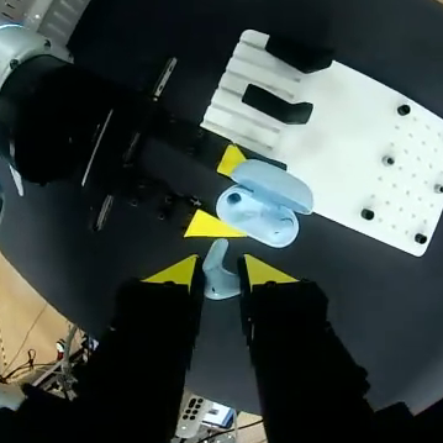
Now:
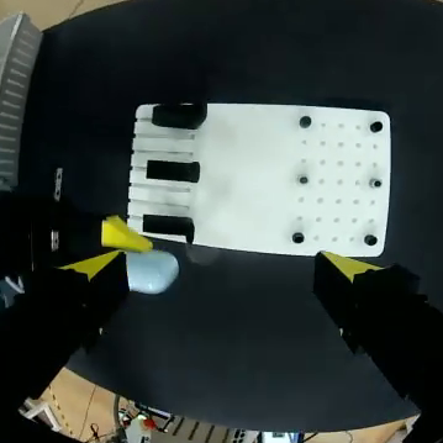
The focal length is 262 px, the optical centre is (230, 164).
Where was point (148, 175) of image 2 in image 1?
[244, 100]
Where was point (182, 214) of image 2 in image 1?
[261, 152]
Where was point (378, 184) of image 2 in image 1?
[441, 190]
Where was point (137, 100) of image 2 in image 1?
[244, 24]
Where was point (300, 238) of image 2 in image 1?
[370, 216]
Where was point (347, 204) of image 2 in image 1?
[413, 198]
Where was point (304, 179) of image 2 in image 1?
[389, 161]
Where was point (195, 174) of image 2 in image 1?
[302, 115]
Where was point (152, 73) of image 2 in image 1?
[267, 5]
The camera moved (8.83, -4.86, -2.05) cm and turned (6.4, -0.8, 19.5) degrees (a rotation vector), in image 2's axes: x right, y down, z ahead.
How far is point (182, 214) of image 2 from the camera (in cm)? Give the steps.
Match in image 1: (261, 152)
Lens distortion: small
Corrected for the turn = (261, 152) rotated by (-6.4, 0.8, -19.5) degrees = (264, 170)
Shift in x = 264 - 182 = 82 px
Pixels from centre = 264 - 230 = 34 px
Depth = (focal length * move right - pixels from centre * move ahead) / shift = (262 * 8.83 - 34 * (-2.05)) / 82 = (2313.46 - (-69.7)) / 82 = 2383.16 / 82 = 29.1 cm
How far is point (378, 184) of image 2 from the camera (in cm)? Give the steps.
Match in image 1: (441, 190)
Lens distortion: too large to triangulate
Depth by eye ≈ 23.7 cm
